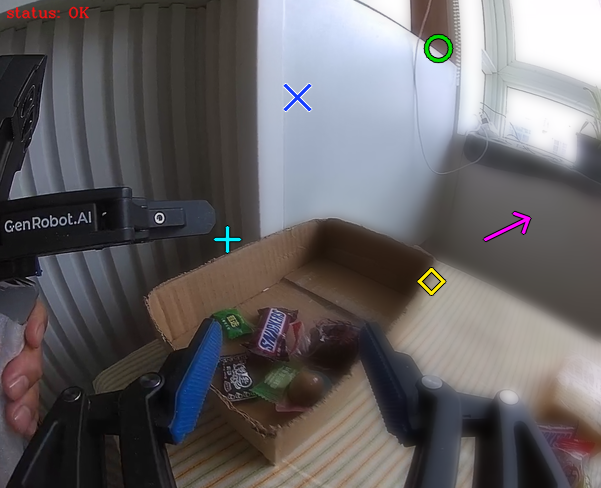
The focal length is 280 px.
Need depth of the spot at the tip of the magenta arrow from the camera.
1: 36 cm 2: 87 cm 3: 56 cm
3

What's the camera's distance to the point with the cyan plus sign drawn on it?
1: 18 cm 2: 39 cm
2

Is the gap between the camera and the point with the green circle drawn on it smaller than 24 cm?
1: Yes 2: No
2

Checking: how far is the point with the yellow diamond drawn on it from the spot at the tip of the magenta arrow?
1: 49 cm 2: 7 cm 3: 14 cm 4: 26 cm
1

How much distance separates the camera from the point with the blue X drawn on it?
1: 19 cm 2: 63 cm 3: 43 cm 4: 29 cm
4

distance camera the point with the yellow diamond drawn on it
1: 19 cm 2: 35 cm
2

